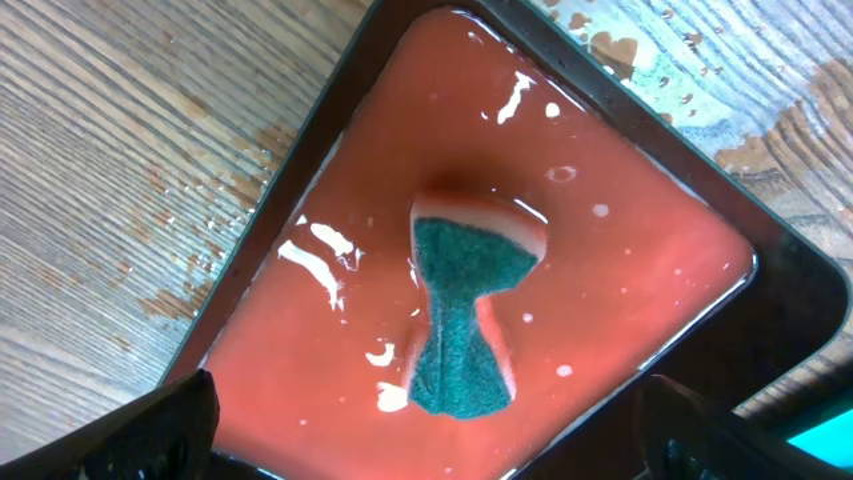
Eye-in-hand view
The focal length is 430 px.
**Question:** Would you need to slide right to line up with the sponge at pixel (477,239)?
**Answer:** Yes.

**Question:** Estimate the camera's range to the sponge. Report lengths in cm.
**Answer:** 15.2 cm.

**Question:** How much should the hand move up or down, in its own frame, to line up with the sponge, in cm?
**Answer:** Up 0.6 cm.

